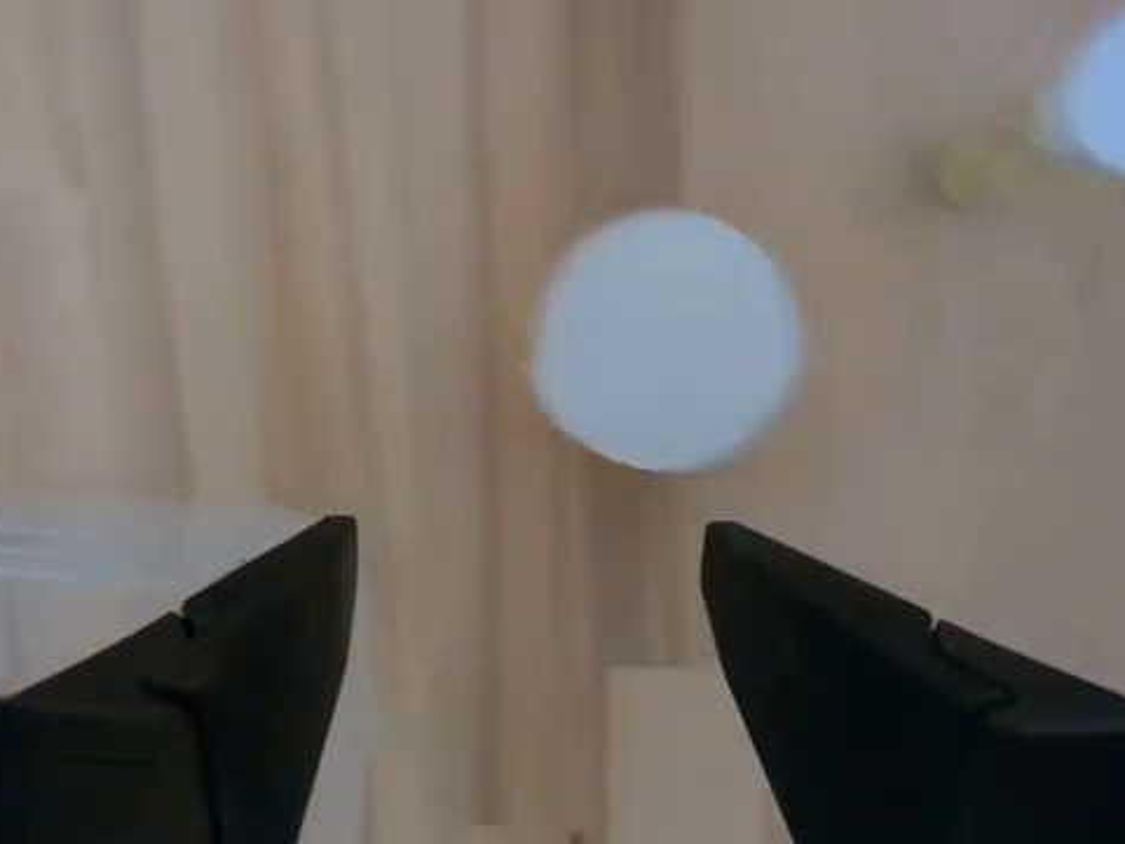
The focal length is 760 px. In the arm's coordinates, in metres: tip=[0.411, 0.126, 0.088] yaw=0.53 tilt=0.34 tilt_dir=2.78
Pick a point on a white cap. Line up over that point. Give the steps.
White cap: pixel (666, 364)
Spot straight below the gripper: (594, 474)
Gap right in the image ≈ 0.017 m
Gap up in the image ≈ 0.028 m
Image right, in the arm's axes = (cos(yaw), sin(yaw)) = (cos(0.53), sin(0.53)) = (0.863, 0.506)
Image up, in the arm's axes = (-sin(yaw), cos(yaw)) = (-0.506, 0.863)
Move = gap right · image right + gap up · image up = 0.017 · (0.863, 0.506) + 0.028 · (-0.506, 0.863) = (0.001, 0.033) m
Goal = tip + move = (0.411, 0.126) + (0.001, 0.033) = (0.412, 0.159) m
Distance to move = √(0.001² + 0.033²) = 0.033 m
Lined up already (within 0.02 m)? 0.033 ≥ 0.02, so no
